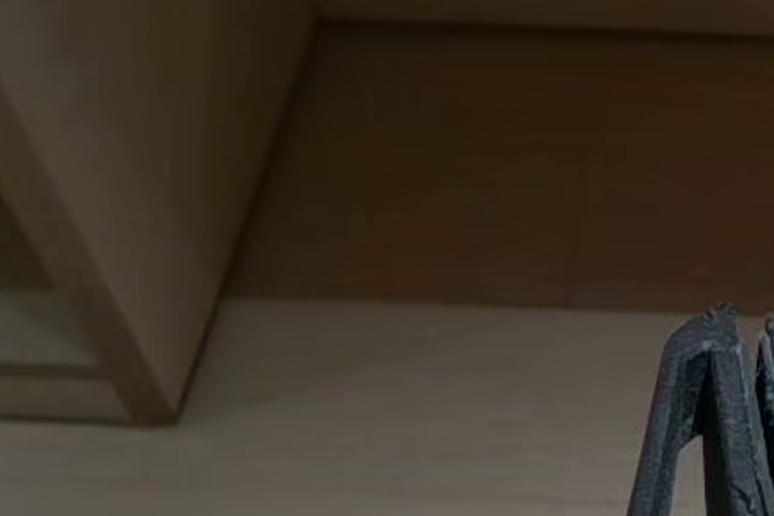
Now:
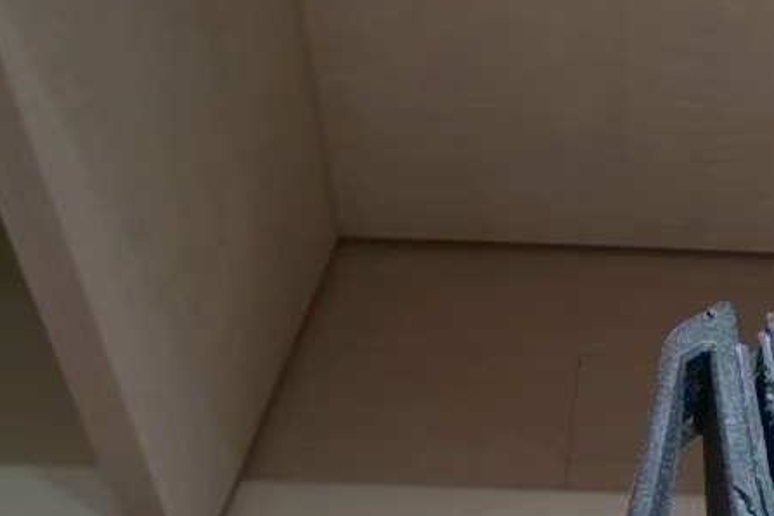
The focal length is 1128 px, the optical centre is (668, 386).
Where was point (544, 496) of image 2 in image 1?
[547, 317]
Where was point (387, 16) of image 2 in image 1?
out of view
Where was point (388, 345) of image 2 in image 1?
[375, 146]
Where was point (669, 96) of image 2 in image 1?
out of view
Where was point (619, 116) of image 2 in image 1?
out of view
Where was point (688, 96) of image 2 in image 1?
out of view
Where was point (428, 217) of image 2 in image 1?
out of view
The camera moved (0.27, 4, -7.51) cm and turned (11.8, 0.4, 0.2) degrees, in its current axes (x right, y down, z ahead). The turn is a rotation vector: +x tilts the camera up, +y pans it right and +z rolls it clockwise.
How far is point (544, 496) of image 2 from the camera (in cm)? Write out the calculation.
Match in image 1: (547, 317)
Lens distortion: small
With the camera's turn undone = (547, 317) rotated by (-11.8, -0.4, -0.2) degrees = (538, 551)
Disparity in y = 551 - 496 = 55 px
Pixels from centre = 551 - 386 = 165 px
Depth = (focal length · move down - pixels from centre · move ahead) / disparity = (1128 · 4 - 165 · (-7.51)) / 55 = (4512 - (-1239.15)) / 55 = 5751.15 / 55 = 104.6 cm
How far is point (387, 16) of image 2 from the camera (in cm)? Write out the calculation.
Match in image 1: out of view, so can't triangulate
Depth by eye ≈ 114.6 cm
